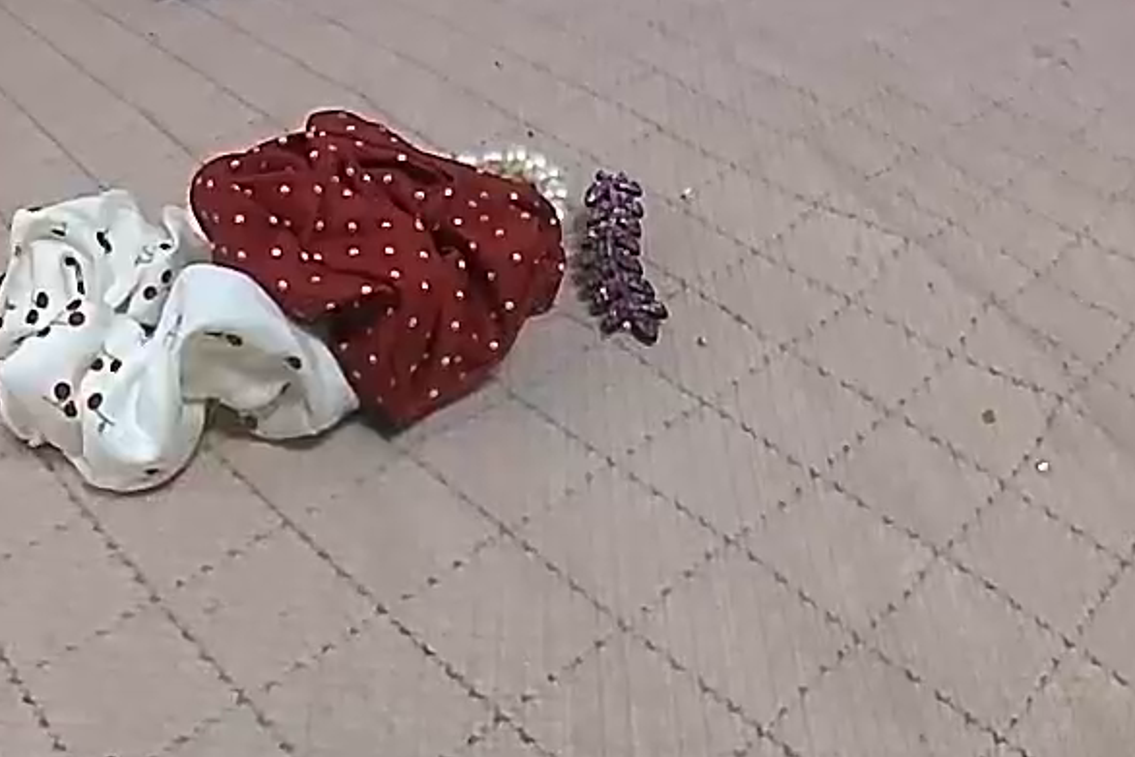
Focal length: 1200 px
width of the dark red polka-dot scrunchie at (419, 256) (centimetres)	7.4
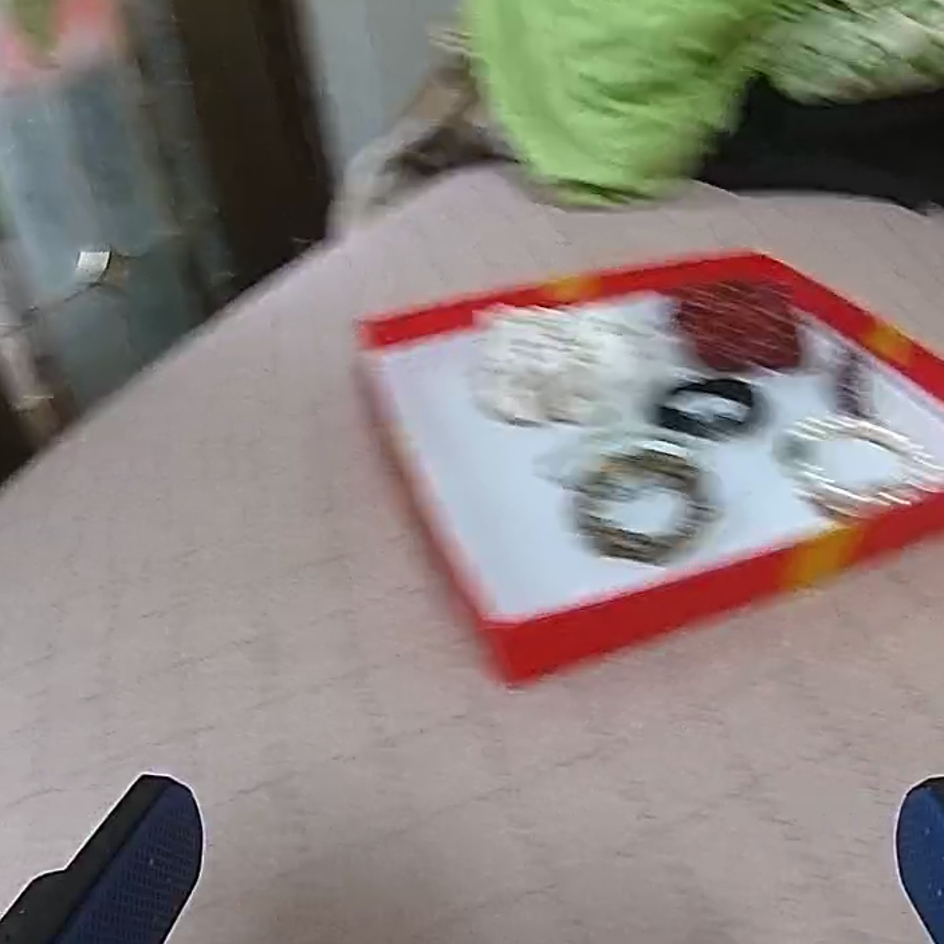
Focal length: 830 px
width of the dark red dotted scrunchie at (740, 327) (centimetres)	6.3
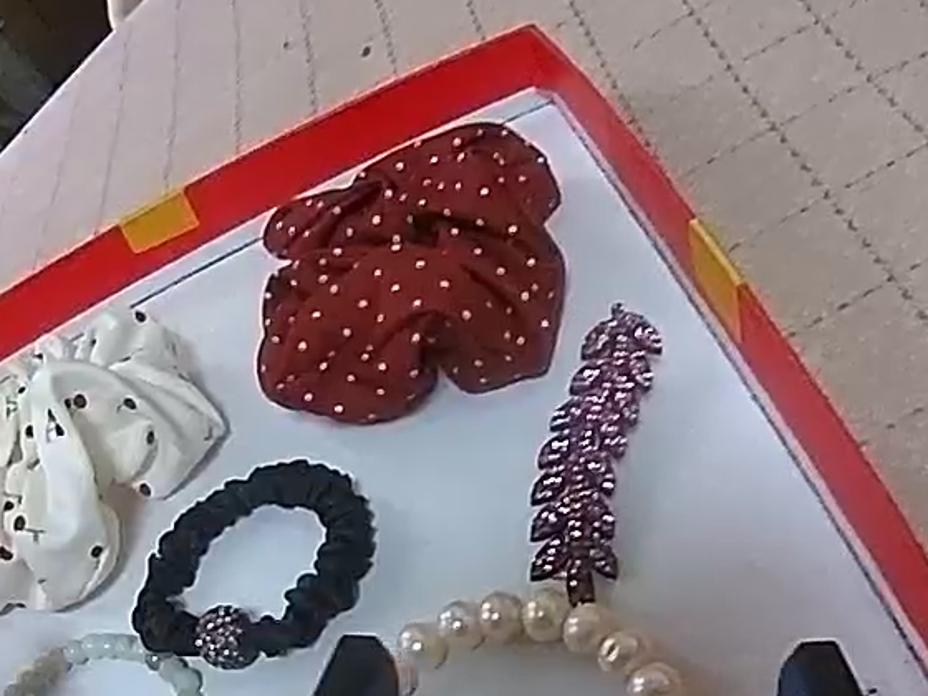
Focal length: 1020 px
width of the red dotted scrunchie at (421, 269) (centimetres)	7.1
